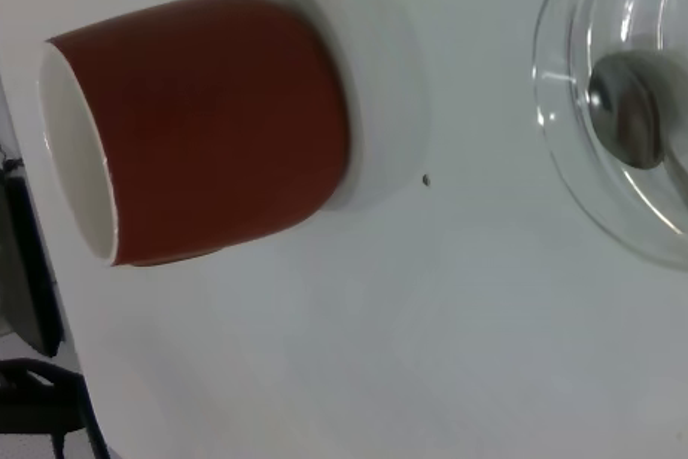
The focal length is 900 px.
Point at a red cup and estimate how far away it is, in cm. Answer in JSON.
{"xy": [195, 112], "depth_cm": 29.5}
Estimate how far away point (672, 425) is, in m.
0.24
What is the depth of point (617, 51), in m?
0.22
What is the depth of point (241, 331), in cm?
48.5
